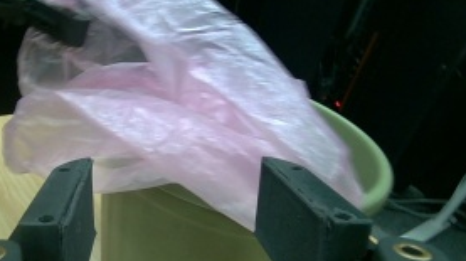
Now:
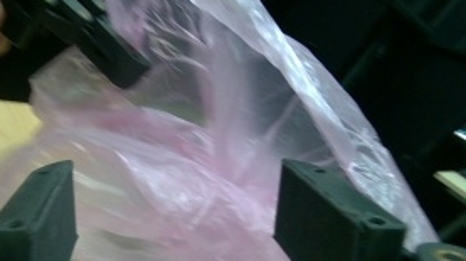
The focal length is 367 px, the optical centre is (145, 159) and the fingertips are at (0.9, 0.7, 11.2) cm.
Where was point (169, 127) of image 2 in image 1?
[129, 72]
